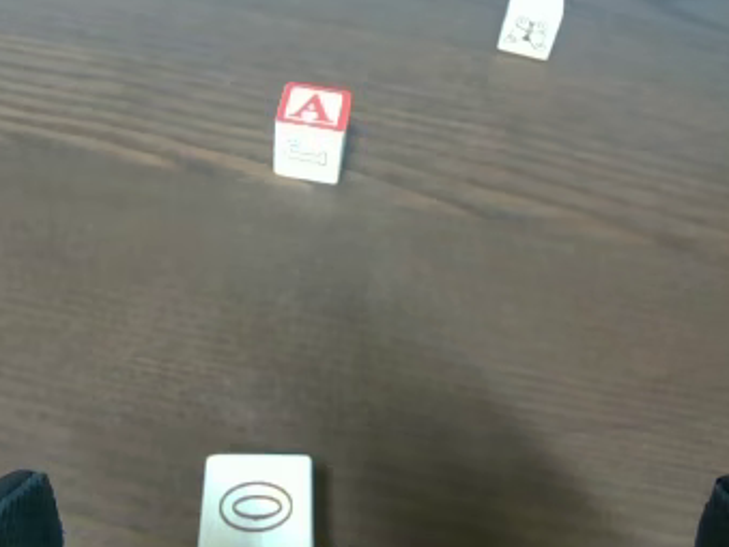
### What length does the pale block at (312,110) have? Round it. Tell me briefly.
At full length, the pale block at (312,110) measures close to 0.04 m.

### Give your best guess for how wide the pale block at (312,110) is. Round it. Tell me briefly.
Side to side, the width of the pale block at (312,110) is about 0.03 m.

